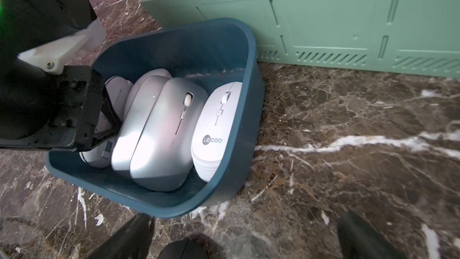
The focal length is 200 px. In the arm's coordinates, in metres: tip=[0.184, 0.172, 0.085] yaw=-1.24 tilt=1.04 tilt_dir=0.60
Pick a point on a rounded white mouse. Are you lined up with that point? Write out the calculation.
Rounded white mouse: pixel (215, 120)
Going straight down, the gripper lands at: (282, 229)
Gap right in the image ≈ -0.046 m
Gap up in the image ≈ 0.081 m
Image right, in the arm's axes = (cos(yaw), sin(yaw)) = (cos(-1.24), sin(-1.24)) = (0.325, -0.946)
Image up, in the arm's axes = (-sin(yaw), cos(yaw)) = (0.946, 0.325)
Move = gap right · image right + gap up · image up = -0.046 · (0.325, -0.946) + 0.081 · (0.946, 0.325) = (0.062, 0.070) m
Target = tip + move = (0.184, 0.172) + (0.062, 0.070) = (0.246, 0.242) m
Distance to move = √(0.062² + 0.070²) = 0.094 m
Lined up (within 0.02 m)? 0.094 ≥ 0.02, so no
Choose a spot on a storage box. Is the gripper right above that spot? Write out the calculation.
Storage box: pixel (206, 53)
Going straight down, the gripper lands at: (282, 229)
Gap right in the image ≈ -0.065 m
Gap up in the image ≈ 0.165 m
Image right, in the arm's axes = (cos(yaw), sin(yaw)) = (cos(-1.24), sin(-1.24)) = (0.325, -0.946)
Image up, in the arm's axes = (-sin(yaw), cos(yaw)) = (0.946, 0.325)
Move = gap right · image right + gap up · image up = -0.065 · (0.325, -0.946) + 0.165 · (0.946, 0.325) = (0.135, 0.115) m
Target = tip + move = (0.184, 0.172) + (0.135, 0.115) = (0.319, 0.287) m
Distance to move = √(0.135² + 0.115²) = 0.177 m
Lined up (within 0.02 m)? 0.177 ≥ 0.02, so no
